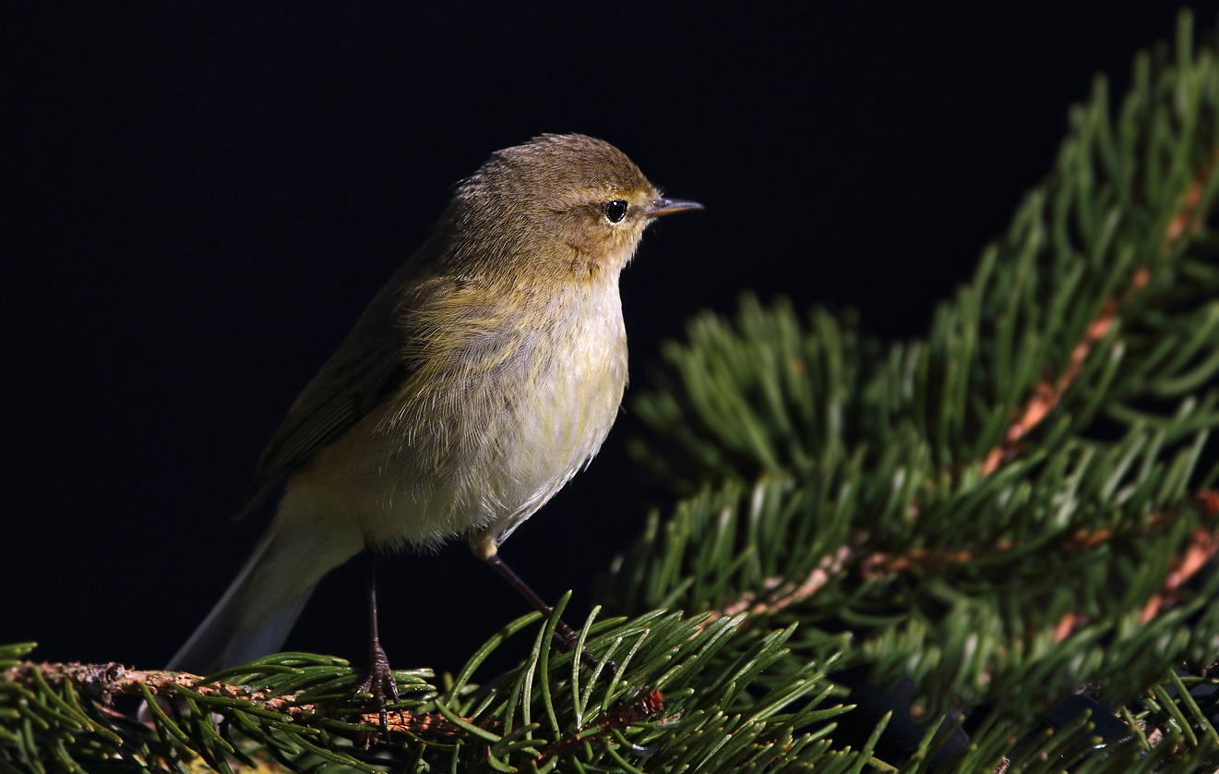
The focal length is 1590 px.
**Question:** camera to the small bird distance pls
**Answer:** 0.213 m, roughly.

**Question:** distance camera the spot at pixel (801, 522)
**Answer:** 0.192 m, roughly.

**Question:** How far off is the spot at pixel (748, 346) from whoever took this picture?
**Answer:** Somewhere near 0.212 m.

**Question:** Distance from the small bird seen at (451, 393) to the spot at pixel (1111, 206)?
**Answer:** Roughly 0.088 m.

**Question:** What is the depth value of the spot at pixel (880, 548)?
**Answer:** 0.193 m.

